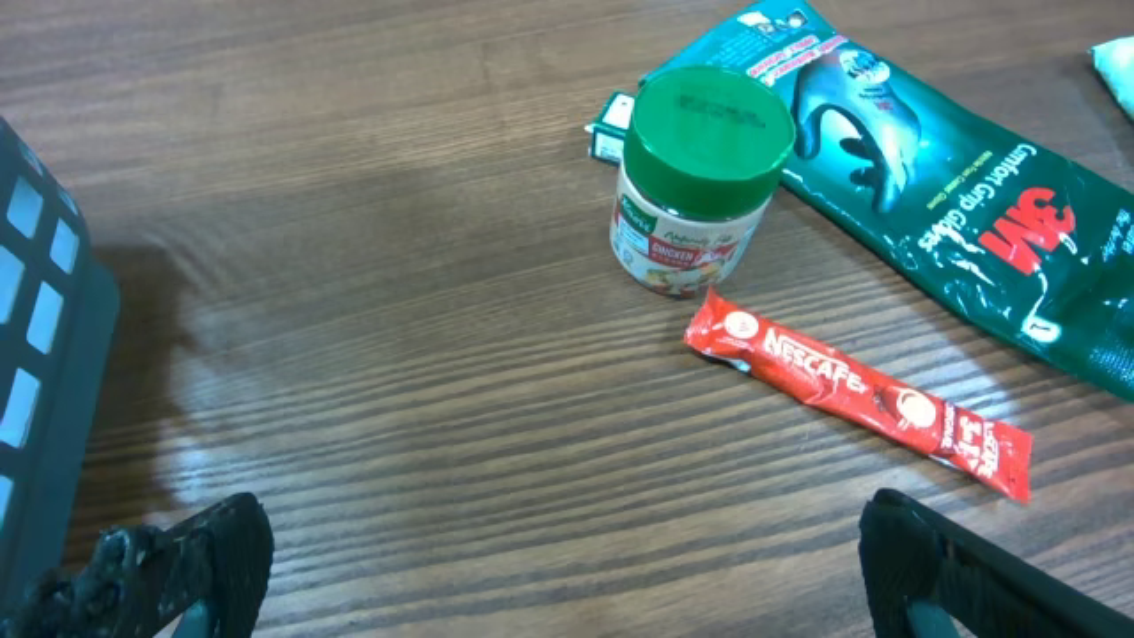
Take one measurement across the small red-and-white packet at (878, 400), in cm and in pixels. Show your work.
True size ≈ 15.3 cm
Endpoints: (694, 317), (1026, 468)
Apparent size = √((1026 - 694)² + (468 - 317)²) = 365 px
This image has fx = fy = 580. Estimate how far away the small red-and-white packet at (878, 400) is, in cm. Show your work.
Depth = focal length × true size / apparent size = 580 × 15.3 / 365 = 24.3 cm
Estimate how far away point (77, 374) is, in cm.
23.6
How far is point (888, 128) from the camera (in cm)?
32.3
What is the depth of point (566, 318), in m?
0.279
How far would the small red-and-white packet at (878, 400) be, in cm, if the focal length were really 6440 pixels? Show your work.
Depth = focal length × true size / apparent size = 6440 × 15.3 / 365 = 270.0 cm
